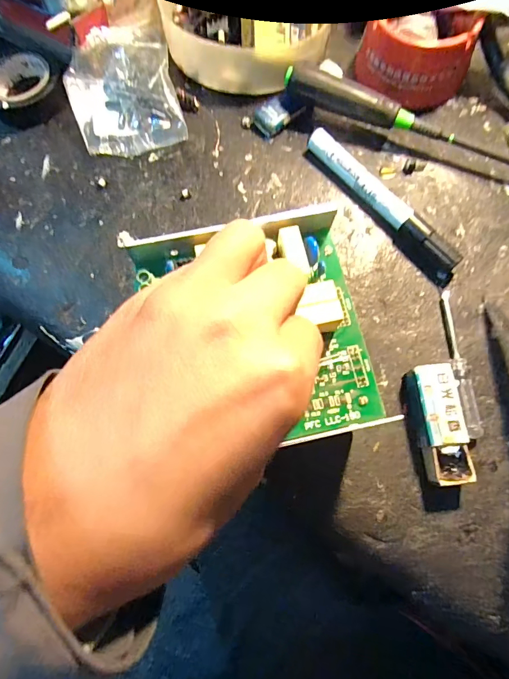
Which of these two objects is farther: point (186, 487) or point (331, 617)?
point (331, 617)

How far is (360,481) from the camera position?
0.795 ft

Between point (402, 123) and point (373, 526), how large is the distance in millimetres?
276

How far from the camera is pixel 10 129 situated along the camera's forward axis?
32.4 centimetres

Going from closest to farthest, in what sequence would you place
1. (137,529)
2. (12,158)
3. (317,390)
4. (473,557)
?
(137,529) → (317,390) → (473,557) → (12,158)

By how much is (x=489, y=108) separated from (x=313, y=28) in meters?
0.153

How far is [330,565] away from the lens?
355 mm

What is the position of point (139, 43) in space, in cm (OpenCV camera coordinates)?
(-8.8, -22.6, 30.8)

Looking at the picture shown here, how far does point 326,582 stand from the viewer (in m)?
0.352

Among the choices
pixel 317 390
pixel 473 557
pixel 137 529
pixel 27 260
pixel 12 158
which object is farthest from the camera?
pixel 12 158

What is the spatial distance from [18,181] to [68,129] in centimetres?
5.7

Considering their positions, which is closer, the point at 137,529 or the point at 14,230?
the point at 137,529

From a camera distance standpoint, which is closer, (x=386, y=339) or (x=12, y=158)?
(x=386, y=339)

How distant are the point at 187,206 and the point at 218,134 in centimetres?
6.8

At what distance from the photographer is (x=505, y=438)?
0.808 ft

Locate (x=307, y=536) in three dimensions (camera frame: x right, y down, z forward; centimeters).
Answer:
(4.8, 17.6, 36.1)

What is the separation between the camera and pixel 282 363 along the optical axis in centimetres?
10.8

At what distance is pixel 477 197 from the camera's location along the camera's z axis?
295 mm

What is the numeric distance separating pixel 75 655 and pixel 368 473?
0.192m

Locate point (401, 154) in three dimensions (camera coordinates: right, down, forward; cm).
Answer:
(11.2, -14.0, 30.6)

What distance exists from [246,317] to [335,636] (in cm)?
34.8

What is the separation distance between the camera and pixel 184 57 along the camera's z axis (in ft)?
1.036

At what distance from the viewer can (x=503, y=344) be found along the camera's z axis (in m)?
0.263
